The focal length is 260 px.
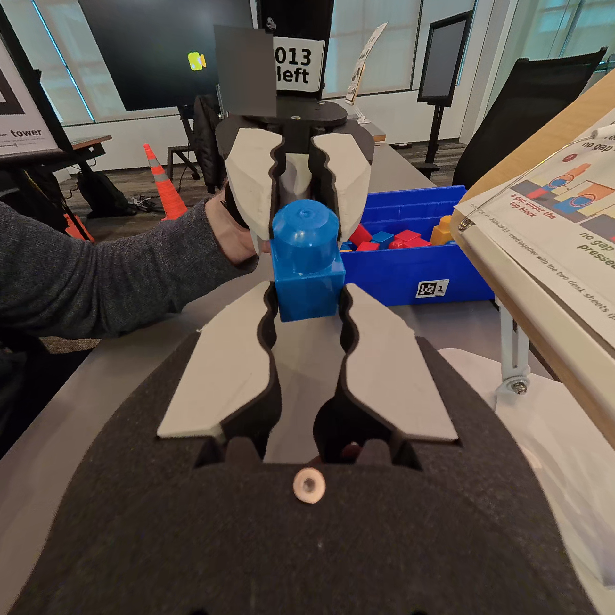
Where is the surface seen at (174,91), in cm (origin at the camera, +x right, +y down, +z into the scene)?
(-152.3, -246.7, 294.6)

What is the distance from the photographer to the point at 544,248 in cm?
13.5

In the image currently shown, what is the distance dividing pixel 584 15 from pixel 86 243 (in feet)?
19.962

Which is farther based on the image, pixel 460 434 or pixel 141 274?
pixel 141 274

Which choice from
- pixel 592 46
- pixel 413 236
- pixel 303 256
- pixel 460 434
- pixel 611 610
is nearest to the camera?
pixel 460 434

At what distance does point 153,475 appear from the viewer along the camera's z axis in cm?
5.4

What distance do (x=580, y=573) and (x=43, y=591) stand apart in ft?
0.939

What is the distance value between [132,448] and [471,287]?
40.7 cm

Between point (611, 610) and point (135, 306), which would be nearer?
point (611, 610)

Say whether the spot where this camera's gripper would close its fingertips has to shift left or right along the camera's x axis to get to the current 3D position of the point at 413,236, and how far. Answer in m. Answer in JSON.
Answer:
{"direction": "right", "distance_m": 0.193}

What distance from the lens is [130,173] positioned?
14.956ft

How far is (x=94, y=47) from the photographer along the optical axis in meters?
3.582

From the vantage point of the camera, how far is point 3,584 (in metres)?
0.190

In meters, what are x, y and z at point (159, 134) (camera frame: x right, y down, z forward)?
(-2.376, -2.771, 4.130)

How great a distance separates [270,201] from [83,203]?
458.9 centimetres

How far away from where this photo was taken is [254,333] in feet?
0.300

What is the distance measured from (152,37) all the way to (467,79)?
13.750ft

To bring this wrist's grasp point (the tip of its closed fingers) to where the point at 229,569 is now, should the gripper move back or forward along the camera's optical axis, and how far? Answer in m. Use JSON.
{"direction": "back", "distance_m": 0.103}

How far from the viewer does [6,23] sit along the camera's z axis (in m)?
0.461

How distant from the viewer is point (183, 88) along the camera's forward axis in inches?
115.19

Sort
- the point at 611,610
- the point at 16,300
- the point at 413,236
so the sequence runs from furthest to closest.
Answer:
the point at 413,236
the point at 16,300
the point at 611,610

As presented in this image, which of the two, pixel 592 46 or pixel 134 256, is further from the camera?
pixel 592 46

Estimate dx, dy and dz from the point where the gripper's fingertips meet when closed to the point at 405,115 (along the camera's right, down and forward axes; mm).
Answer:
(1557, -3041, 3951)

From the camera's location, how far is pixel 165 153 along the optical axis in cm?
426.3

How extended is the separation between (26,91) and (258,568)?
85.2 centimetres

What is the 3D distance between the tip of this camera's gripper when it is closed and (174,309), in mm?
290

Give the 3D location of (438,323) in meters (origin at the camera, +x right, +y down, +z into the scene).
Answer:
(0.179, 0.021, 0.354)
